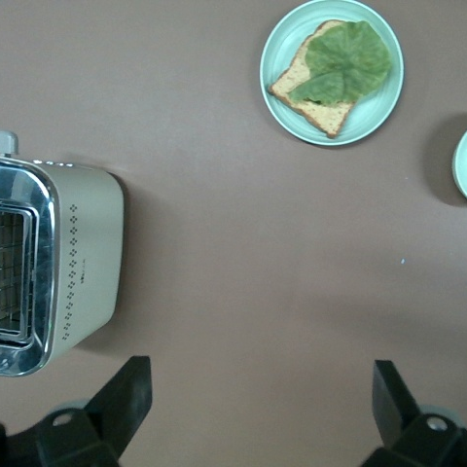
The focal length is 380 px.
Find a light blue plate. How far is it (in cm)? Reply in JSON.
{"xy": [301, 21], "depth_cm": 52.7}
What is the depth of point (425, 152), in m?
0.553
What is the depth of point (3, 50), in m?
0.556
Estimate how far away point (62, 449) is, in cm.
8.9
